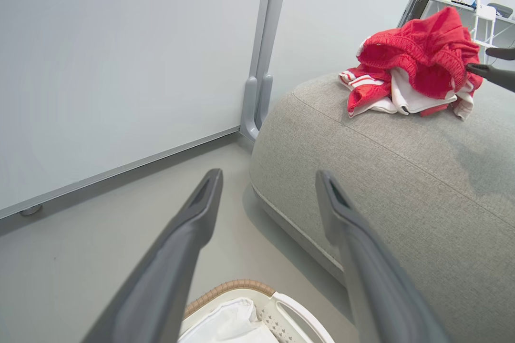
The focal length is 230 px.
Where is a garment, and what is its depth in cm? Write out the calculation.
Location: (416, 55)
Edges: (410, 112), (412, 20)
Size in pixels = √((412 - 410)² + (112 - 20)²) = 92 px
Actual size ≈ 12.9 cm
Depth = focal length × actual size / size in pixels = 230 × 12.9 / 92 = 32.2 cm
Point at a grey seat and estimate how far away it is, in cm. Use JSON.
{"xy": [454, 182], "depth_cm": 28.0}
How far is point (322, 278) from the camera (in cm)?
49.1
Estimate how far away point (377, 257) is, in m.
0.066
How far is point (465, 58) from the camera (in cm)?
29.3
